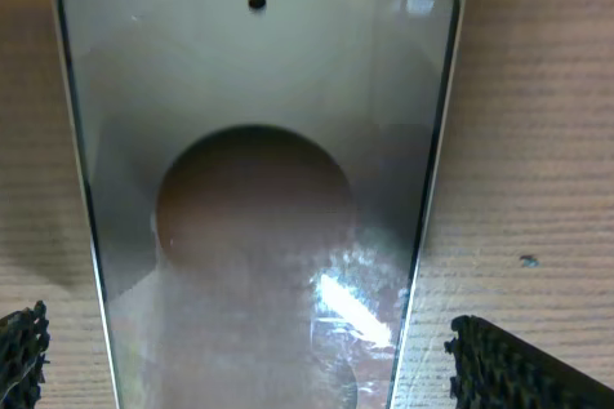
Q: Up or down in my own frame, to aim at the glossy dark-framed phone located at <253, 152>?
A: up
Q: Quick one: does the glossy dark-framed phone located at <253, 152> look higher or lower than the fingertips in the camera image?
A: higher
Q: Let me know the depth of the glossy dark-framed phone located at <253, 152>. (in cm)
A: approx. 9.7 cm
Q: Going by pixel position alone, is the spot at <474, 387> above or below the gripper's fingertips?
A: below
